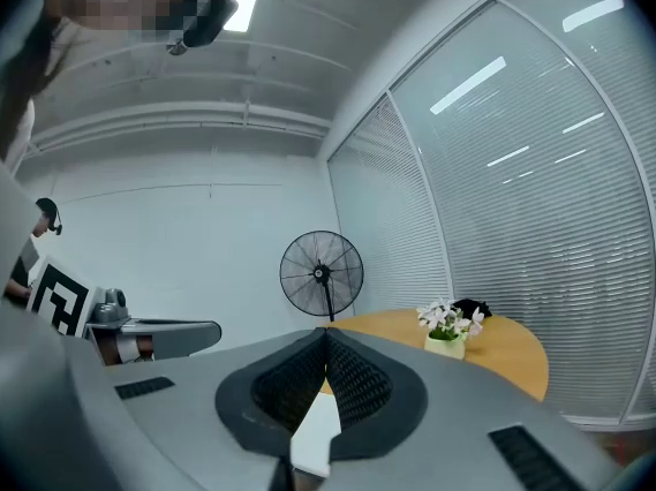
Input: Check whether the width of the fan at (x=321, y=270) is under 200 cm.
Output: yes
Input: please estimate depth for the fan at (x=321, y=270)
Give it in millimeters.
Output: Somewhere near 1591 mm.
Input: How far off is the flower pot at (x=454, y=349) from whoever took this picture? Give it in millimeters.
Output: It's about 374 mm away.
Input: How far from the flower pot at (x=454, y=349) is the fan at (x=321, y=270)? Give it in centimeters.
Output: The distance is about 128.2 cm.
